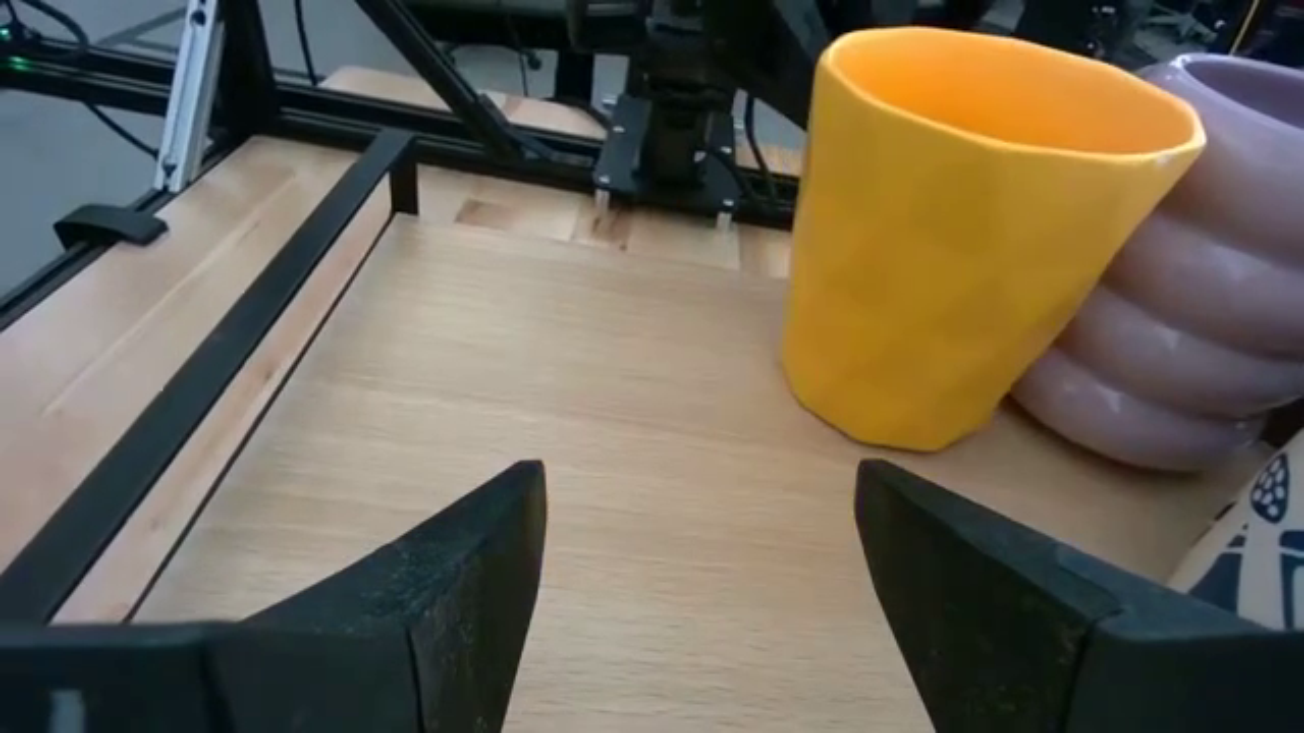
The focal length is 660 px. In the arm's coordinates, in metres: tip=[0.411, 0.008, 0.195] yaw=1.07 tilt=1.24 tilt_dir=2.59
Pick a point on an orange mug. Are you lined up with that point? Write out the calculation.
Orange mug: pixel (958, 224)
Spot straight below the gripper: (648, 655)
Gap right in the image: about 0.058 m
Gap up in the image: about 0.066 m
Image right, in the arm's axes = (cos(yaw), sin(yaw)) = (cos(1.07), sin(1.07)) = (0.480, 0.877)
Image up, in the arm's axes = (-sin(yaw), cos(yaw)) = (-0.877, 0.480)
Move = gap right * image right + gap up * image up = 0.058 * (0.480, 0.877) + 0.066 * (-0.877, 0.480) = (-0.030, 0.083) m
Goal = tip + move = (0.411, 0.008) + (-0.030, 0.083) = (0.381, 0.091) m
Distance to move = sqrt((-0.030)^2 + 0.083^2) = 0.088 m
Lined up (within 0.02 m)? 0.088 >= 0.02, so no
